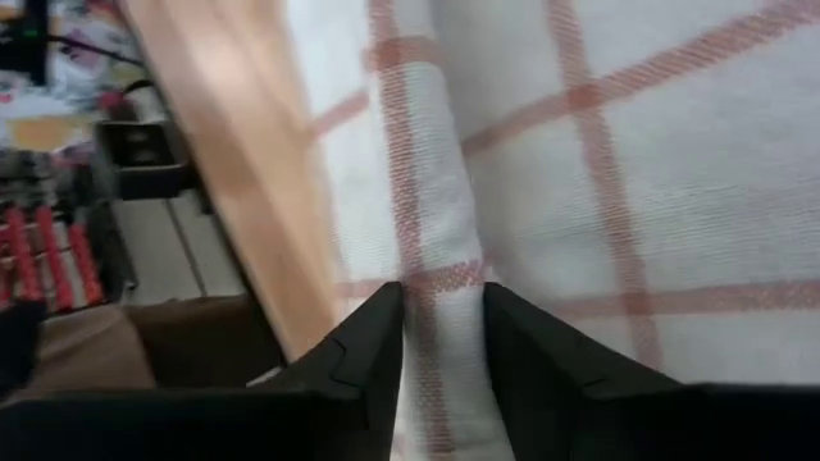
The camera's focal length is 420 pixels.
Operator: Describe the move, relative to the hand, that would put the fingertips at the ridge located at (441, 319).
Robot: left by 0.2 cm; down by 0.1 cm; back by 0.7 cm
